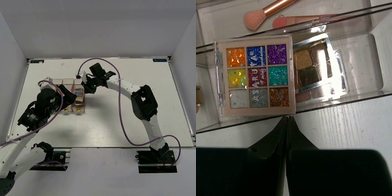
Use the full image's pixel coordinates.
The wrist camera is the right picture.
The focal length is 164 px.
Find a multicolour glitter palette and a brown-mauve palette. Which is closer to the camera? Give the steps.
Multicolour glitter palette: at (257, 77), depth: about 14.8 cm
Brown-mauve palette: at (318, 69), depth: about 17.6 cm
Comparison: 14.8 < 17.6
Closer: multicolour glitter palette
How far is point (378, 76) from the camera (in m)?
0.205
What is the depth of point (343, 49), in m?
0.206
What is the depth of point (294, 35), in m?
0.159
